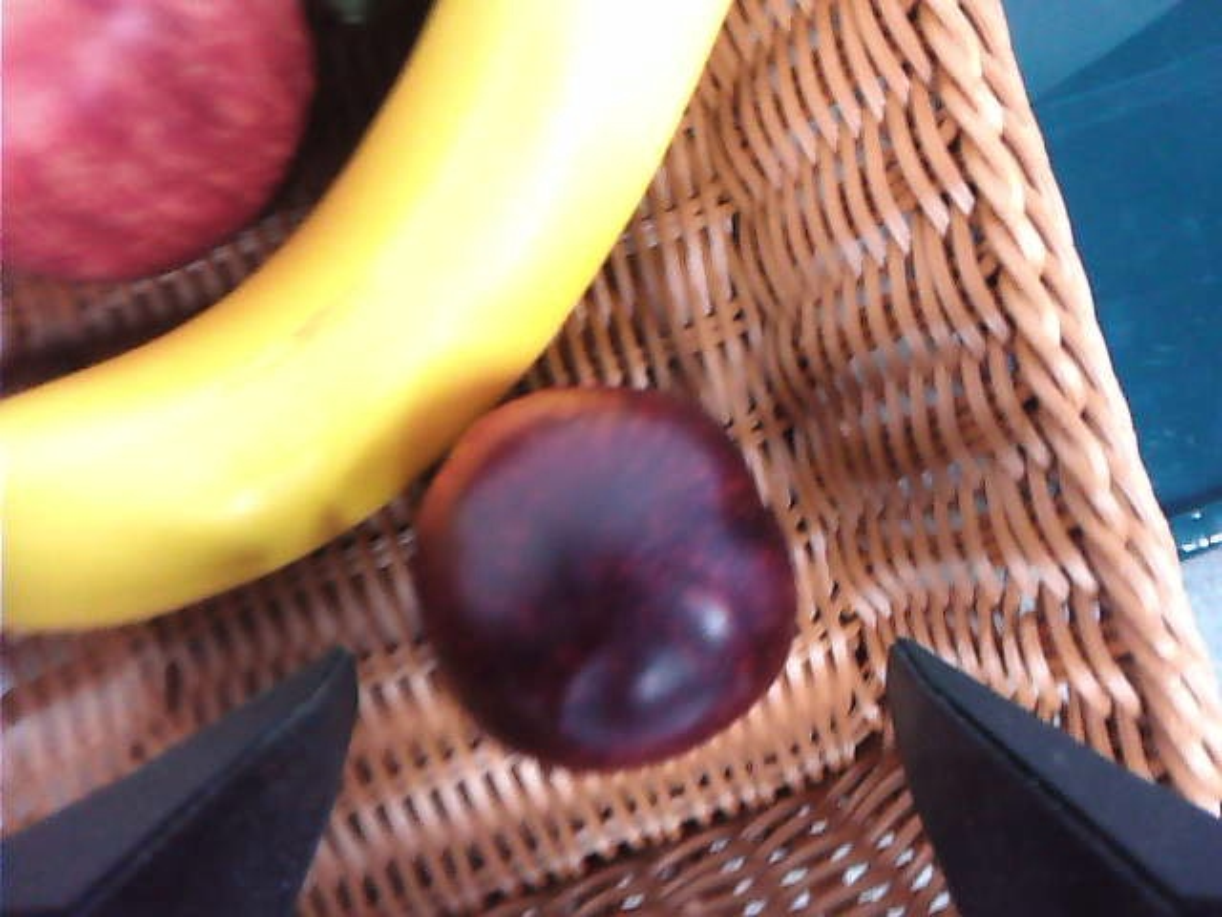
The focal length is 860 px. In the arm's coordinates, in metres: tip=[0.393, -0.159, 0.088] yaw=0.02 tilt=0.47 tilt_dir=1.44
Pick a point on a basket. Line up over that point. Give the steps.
Basket: at (919, 381)
Spot straight below the gripper: (632, 668)
Error right in the picture ≈ 0.051 m
Error up in the picture ≈ 0.046 m
Picture right, in the arm's axes = (cos(yaw), sin(yaw)) = (cos(0.02), sin(0.02)) = (1.000, 0.020)
Picture up, in the arm's axes = (-sin(yaw), cos(yaw)) = (-0.020, 1.000)
Move = error right × picture right + error up × picture up = 0.051 × (1.000, 0.020) + 0.046 × (-0.020, 1.000) = (0.050, 0.047) m
Goal = tip + move = (0.393, -0.159) + (0.050, 0.047) = (0.443, -0.112) m
Distance to move = √(0.050² + 0.047²) = 0.069 m
Lined up before moving (within 0.02 m)? 0.069 ≥ 0.02, so no
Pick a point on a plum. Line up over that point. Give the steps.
Plum: at (608, 572)
Spot straight below the gripper: (632, 668)
Error right in the picture ≈ -0.004 m
Error up in the picture ≈ 0.014 m
Picture right, in the arm's axes = (cos(yaw), sin(yaw)) = (cos(0.02), sin(0.02)) = (1.000, 0.020)
Picture up, in the arm's axes = (-sin(yaw), cos(yaw)) = (-0.020, 1.000)
Move = error right × picture right + error up × picture up = -0.004 × (1.000, 0.020) + 0.014 × (-0.020, 1.000) = (-0.004, 0.014) m
Goal = tip + move = (0.393, -0.159) + (-0.004, 0.014) = (0.389, -0.145) m
Distance to move = √((-0.004)² + 0.014²) = 0.015 m
Lined up before moving (within 0.02 m)? 0.015 < 0.02, so yes
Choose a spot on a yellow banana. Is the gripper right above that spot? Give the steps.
Yellow banana: at (323, 363)
Spot straight below the gripper: (632, 668)
Error right in the picture ≈ -0.046 m
Error up in the picture ≈ 0.045 m
Picture right, in the arm's axes = (cos(yaw), sin(yaw)) = (cos(0.02), sin(0.02)) = (1.000, 0.020)
Picture up, in the arm's axes = (-sin(yaw), cos(yaw)) = (-0.020, 1.000)
Move = error right × picture right + error up × picture up = -0.046 × (1.000, 0.020) + 0.045 × (-0.020, 1.000) = (-0.047, 0.044) m
Goal = tip + move = (0.393, -0.159) + (-0.047, 0.044) = (0.346, -0.115) m
Distance to move = √((-0.047)² + 0.044²) = 0.064 m
Lined up (within 0.02 m)? 0.064 ≥ 0.02, so no
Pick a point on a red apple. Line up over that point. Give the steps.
Red apple: at (144, 125)
Spot straight below the gripper: (632, 668)
Error right in the picture ≈ -0.066 m
Error up in the picture ≈ 0.073 m
Picture right, in the arm's axes = (cos(yaw), sin(yaw)) = (cos(0.02), sin(0.02)) = (1.000, 0.020)
Picture up, in the arm's axes = (-sin(yaw), cos(yaw)) = (-0.020, 1.000)
Move = error right × picture right + error up × picture up = -0.066 × (1.000, 0.020) + 0.073 × (-0.020, 1.000) = (-0.067, 0.072) m
Goal = tip + move = (0.393, -0.159) + (-0.067, 0.072) = (0.326, -0.087) m
Distance to move = √((-0.067)² + 0.072²) = 0.098 m
Lined up before moving (within 0.02 m)? 0.098 ≥ 0.02, so no
